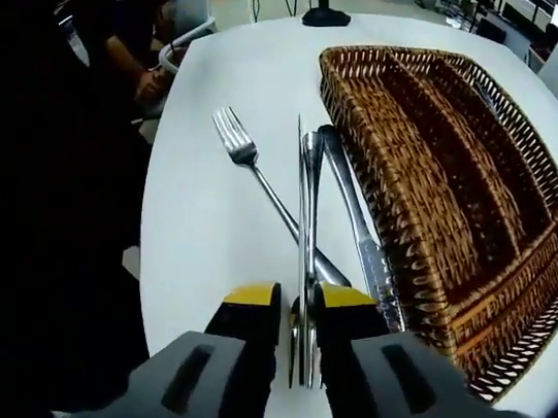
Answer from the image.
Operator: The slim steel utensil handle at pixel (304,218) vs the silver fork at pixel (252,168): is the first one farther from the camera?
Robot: Nope
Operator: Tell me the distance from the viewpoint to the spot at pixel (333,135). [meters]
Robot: 0.191
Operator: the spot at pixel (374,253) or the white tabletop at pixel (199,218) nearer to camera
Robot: spot at pixel (374,253)
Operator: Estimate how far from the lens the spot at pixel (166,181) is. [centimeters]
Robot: 20.3
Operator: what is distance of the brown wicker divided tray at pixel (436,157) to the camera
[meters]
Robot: 0.161
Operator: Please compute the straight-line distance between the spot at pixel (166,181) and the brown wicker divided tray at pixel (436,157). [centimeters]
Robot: 26.7
